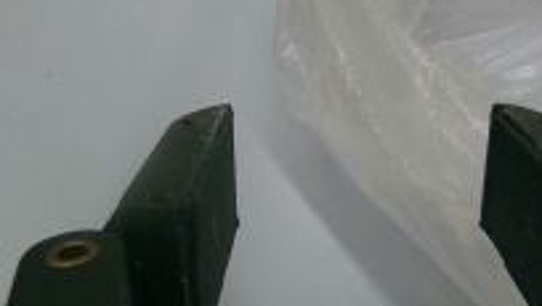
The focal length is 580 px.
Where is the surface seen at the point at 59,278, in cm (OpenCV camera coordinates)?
(-2.3, 1.4, 6.7)

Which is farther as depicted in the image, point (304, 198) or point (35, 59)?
point (35, 59)

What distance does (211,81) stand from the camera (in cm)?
20.7

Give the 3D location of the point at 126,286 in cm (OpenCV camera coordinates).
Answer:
(-1.5, 1.4, 6.5)

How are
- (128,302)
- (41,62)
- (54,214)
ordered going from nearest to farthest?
(128,302) < (54,214) < (41,62)

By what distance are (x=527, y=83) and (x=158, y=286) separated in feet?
0.461

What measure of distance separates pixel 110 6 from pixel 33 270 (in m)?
0.192

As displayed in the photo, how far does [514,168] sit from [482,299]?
71mm

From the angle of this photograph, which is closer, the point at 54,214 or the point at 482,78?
the point at 482,78

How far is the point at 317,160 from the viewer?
179 millimetres

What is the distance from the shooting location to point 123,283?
0.215 feet

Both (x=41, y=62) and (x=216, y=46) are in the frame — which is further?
(x=41, y=62)

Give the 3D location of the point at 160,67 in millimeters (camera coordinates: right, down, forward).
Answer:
(-40, -31, 216)

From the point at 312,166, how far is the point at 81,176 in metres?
0.080

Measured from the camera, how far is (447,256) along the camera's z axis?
15.2 cm

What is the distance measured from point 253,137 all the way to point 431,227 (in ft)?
0.217

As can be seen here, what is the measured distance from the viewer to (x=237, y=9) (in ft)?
0.723

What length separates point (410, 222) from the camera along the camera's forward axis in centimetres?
15.7

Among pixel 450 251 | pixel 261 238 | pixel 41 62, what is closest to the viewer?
pixel 450 251

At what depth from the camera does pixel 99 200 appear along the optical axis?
19.5 centimetres

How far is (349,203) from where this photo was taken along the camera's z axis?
170 millimetres

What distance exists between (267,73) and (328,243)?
67 mm

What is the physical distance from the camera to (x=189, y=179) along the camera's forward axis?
0.257 ft
